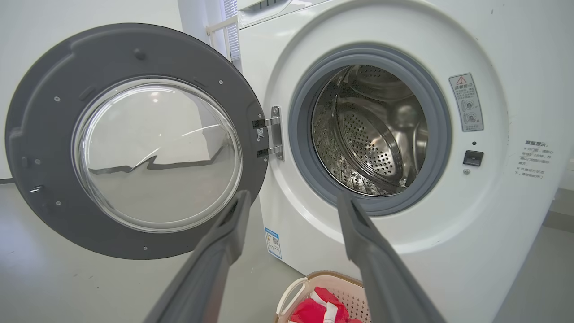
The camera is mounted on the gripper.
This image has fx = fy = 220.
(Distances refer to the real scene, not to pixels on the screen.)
Let me check the distance from the spot at pixel <268, 259> to the spot at pixel <329, 204>. Roughly 41.2cm in a straight line.
What depth does the camera see the spot at pixel <268, 259> at? I'd estimate 84.3cm.
The spot at pixel <382, 244> and the spot at pixel <71, 210>: which one is nearer to the camera? Pretty sure it's the spot at pixel <382, 244>.
What distance separates the spot at pixel <195, 198> from the camera? Depth: 49.7cm.
How far is the spot at pixel <129, 66> from me, looking through this camera? Looks like 38.1cm.
Who's closer to the camera, the spot at pixel <329, 204> or the spot at pixel <457, 301>? It looks like the spot at pixel <457, 301> is nearer.
Measure the straight-line distance from the spot at pixel <195, 198> to the spot at pixel <457, 301>. About 57.0cm apart.
